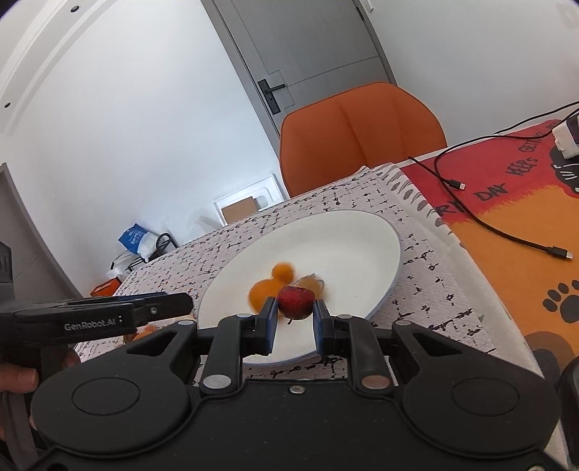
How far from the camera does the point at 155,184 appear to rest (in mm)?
1774

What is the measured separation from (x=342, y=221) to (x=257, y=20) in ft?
5.419

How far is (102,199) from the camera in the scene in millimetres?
1801

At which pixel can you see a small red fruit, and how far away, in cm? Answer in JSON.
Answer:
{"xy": [295, 301], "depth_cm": 13.1}

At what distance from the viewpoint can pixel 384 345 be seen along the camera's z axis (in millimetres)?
84

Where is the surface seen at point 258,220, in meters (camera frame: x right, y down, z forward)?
(-0.073, -0.036, 0.507)

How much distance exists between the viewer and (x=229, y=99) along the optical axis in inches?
59.27

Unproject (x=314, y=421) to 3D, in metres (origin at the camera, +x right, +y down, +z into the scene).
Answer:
(0.003, 0.036, 0.045)

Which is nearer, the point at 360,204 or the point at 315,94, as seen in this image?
the point at 360,204

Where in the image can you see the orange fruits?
[265, 292]

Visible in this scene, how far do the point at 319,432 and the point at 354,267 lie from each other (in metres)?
0.225

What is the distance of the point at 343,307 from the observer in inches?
8.97

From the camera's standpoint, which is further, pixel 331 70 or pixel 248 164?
pixel 248 164

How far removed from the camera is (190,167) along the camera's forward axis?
172.2 centimetres

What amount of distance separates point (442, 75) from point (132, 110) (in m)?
1.907

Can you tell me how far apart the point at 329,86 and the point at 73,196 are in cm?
228.3

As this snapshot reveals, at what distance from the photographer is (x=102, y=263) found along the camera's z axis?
2.098 m

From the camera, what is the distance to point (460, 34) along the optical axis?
0.595 meters

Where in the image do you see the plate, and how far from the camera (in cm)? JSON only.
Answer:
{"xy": [343, 239], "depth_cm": 29.3}

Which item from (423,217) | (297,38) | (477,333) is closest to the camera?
(477,333)
